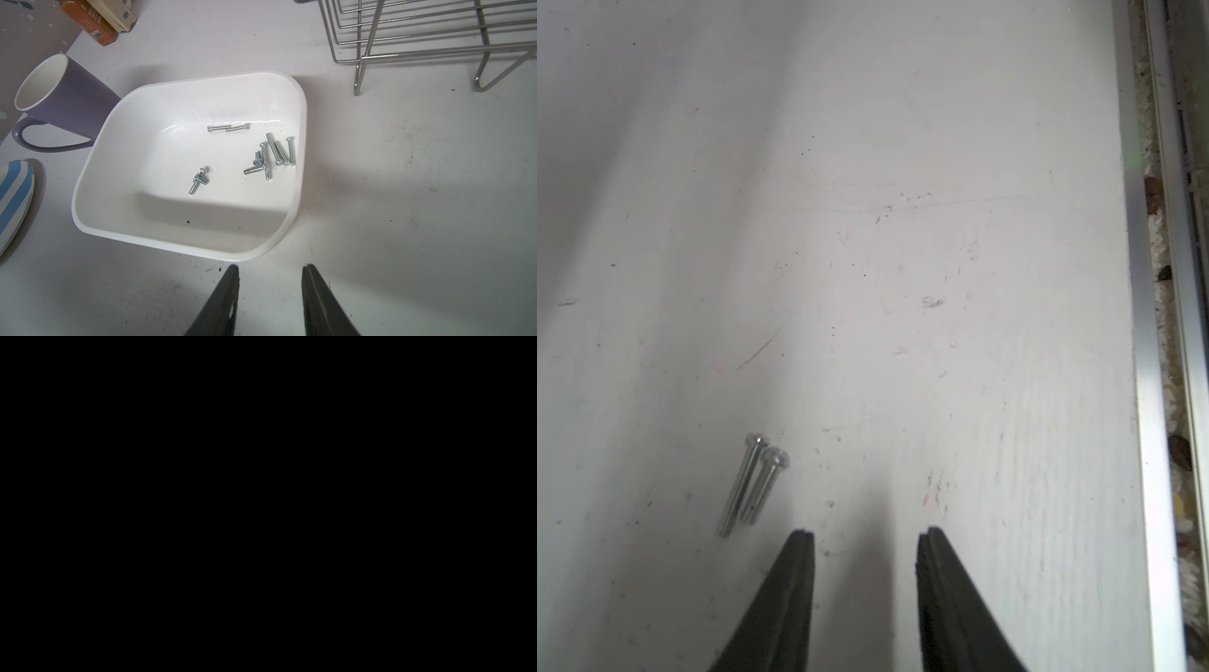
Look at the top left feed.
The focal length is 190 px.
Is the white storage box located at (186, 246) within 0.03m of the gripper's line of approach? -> Nope
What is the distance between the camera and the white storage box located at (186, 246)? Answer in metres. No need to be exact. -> 0.14m
